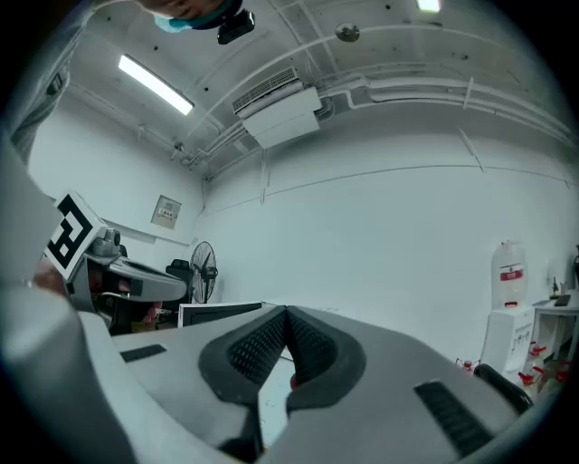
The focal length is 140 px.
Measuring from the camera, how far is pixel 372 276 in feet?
3.01

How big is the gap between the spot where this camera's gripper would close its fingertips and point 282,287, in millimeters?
1211

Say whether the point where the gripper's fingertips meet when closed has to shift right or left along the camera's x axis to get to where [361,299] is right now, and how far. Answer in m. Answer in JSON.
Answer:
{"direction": "right", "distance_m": 0.546}

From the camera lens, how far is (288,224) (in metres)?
1.40

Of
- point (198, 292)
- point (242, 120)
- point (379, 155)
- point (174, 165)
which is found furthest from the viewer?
point (174, 165)

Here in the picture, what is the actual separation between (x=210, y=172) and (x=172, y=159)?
0.79 meters

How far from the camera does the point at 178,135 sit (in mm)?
1450

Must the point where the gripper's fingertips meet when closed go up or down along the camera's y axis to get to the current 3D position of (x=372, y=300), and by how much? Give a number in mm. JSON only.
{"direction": "down", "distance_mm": 420}

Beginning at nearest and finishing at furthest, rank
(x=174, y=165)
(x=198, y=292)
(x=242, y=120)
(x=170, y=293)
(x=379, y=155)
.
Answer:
(x=170, y=293), (x=379, y=155), (x=242, y=120), (x=198, y=292), (x=174, y=165)

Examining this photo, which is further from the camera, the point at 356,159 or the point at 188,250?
the point at 188,250

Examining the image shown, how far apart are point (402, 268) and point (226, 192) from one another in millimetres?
2540

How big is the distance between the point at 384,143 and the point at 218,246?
247.2cm

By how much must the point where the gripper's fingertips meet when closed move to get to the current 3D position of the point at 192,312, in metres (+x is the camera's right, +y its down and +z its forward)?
(-0.308, 0.191, 0.246)

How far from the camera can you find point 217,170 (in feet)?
7.61

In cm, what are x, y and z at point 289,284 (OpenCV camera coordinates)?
(-0.8, 43.8, 122.0)

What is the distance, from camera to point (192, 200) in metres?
2.26

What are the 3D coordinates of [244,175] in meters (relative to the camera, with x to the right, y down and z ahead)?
(-0.739, -1.001, 2.062)

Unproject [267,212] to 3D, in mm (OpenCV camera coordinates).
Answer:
(-267, -285, 1587)

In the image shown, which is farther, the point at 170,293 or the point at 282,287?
the point at 282,287

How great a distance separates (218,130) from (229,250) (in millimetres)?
1821

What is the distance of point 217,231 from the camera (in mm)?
1983

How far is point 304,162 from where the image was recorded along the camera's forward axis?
5.060ft

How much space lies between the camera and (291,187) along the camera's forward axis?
1.52 meters

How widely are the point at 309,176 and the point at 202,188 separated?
7.399ft

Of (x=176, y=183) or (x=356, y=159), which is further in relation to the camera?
(x=176, y=183)

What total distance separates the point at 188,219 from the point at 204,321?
98.50 inches

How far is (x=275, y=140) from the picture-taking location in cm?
154.1
